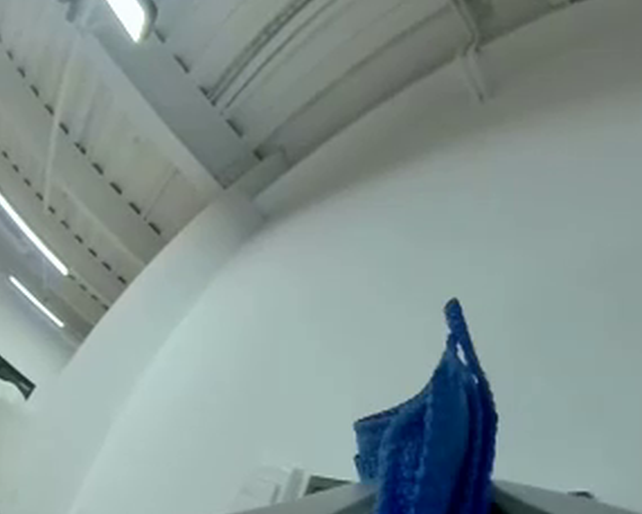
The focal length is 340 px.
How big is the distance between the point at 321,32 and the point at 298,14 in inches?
5.73

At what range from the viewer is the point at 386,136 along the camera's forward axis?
125.3 cm

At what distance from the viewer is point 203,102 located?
6.974ft

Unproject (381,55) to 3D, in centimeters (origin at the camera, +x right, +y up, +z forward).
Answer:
(22.0, 93.7, 151.1)

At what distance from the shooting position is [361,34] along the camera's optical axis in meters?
1.502

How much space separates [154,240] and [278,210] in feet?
6.959

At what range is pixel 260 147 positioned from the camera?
2.186m

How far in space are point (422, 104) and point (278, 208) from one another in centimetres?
87.0

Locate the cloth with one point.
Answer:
[433, 488]

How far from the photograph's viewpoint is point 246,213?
1836mm

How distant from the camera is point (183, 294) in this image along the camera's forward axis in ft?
5.047

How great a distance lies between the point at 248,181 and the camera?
1942 millimetres

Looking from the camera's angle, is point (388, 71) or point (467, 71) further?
point (388, 71)

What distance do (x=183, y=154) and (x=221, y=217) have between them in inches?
21.17

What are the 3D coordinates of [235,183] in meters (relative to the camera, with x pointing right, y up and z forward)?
(-0.454, 0.381, 1.909)

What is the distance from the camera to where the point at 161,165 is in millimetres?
2750
